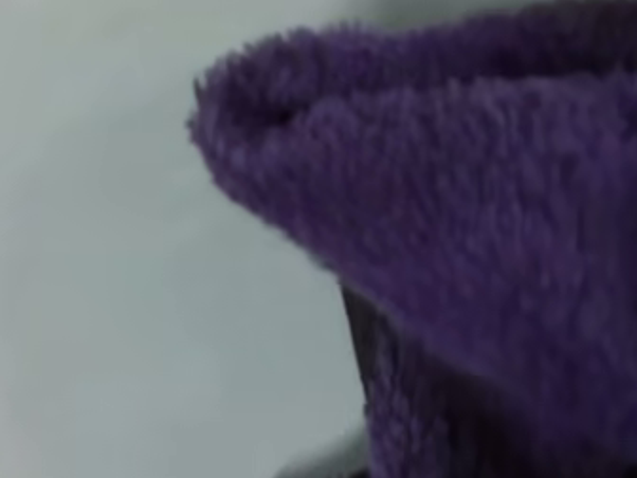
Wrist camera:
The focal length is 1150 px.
**From the camera, how far is the point at (260, 374)?**
Roughly 14.8 cm.

**Any idea how far the point at (131, 48) is from the point at (217, 437)?**
Roughly 5.2 cm.

**What's the distance to the point at (217, 437) from the camera position?**
Roughly 15.2 cm.

**What's the camera's distance to the point at (131, 48)?**
Roughly 14.5 cm.

**How far does the camera sit from the point at (345, 412)?**
Roughly 14.4 cm.

**Depth reading at the point at (40, 365)?**
Roughly 16.1 cm.

**camera to the point at (192, 294) distance pls**
Roughly 14.9 cm.

